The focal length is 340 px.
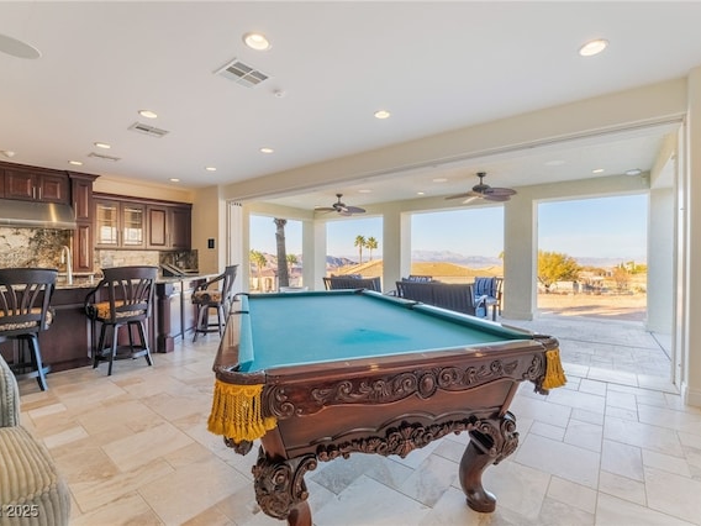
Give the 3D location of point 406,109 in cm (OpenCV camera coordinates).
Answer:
(55, -147, 325)

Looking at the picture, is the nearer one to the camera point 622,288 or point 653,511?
point 653,511

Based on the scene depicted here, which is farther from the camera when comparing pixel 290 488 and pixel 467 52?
pixel 467 52

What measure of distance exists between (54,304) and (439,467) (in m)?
3.96

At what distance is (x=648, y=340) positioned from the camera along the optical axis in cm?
475

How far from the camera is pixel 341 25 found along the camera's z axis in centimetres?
208

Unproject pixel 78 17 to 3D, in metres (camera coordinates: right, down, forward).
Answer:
(-1.59, -1.43, 2.06)

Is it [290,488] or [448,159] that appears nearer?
[290,488]

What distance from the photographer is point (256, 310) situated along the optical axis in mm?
2529

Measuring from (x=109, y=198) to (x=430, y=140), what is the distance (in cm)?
560

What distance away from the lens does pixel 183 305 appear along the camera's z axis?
4.91 m

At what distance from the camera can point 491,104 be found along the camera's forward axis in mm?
3100

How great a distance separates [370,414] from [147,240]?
6.78 m

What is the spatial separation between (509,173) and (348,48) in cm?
412

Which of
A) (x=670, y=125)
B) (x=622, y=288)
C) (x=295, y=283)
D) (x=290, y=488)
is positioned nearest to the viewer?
(x=290, y=488)

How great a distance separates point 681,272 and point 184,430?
163 inches

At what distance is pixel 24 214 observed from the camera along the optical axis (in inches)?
201

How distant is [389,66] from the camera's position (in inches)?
98.8

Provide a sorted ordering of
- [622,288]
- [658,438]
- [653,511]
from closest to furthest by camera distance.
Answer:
1. [653,511]
2. [658,438]
3. [622,288]

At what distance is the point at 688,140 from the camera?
259 cm

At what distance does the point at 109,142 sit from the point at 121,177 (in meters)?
2.18

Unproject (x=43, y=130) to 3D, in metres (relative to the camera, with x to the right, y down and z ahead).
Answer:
(-3.29, -1.43, 3.81)

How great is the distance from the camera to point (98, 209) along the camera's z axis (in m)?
6.08
